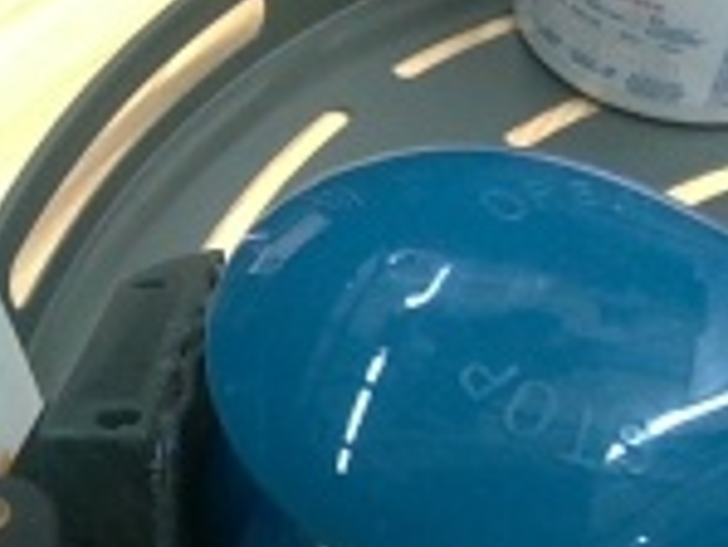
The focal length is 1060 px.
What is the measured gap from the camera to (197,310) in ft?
0.32

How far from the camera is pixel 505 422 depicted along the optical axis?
0.07 m

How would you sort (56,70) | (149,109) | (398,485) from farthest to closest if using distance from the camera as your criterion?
(56,70) → (149,109) → (398,485)

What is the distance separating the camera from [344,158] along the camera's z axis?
278mm

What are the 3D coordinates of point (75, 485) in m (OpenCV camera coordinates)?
(-0.021, 0.015, 0.076)

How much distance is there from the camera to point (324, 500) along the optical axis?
7.1 cm

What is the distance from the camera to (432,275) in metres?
0.08

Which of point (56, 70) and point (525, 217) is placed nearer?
point (525, 217)

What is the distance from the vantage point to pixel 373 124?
287mm

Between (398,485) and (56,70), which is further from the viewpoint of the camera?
(56,70)

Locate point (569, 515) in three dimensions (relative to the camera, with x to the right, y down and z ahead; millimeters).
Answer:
(13, 16, 69)

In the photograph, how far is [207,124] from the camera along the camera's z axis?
281 millimetres

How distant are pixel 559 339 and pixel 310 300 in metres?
0.02

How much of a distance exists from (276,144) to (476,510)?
220 mm

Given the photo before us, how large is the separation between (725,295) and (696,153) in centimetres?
21.9

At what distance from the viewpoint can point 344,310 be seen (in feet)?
0.25

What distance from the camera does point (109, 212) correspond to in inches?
10.15

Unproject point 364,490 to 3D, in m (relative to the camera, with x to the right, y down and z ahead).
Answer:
(0.000, 0.015, 0.071)

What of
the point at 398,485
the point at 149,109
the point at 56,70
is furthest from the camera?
the point at 56,70

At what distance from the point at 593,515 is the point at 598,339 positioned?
0.01 m

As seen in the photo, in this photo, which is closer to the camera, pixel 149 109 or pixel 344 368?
pixel 344 368
